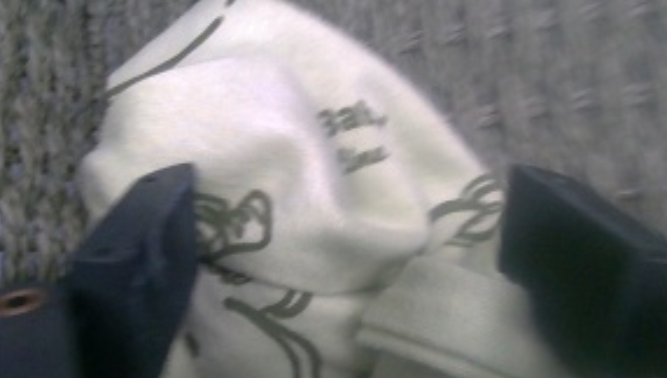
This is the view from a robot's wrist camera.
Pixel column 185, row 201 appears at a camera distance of 3.6 inches.
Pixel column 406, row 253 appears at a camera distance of 4.4 inches.
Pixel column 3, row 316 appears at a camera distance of 2.4 inches.
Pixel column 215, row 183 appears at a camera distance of 4.2 inches.
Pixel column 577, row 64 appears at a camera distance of 5.7 inches.
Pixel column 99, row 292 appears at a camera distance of 2.6 inches.
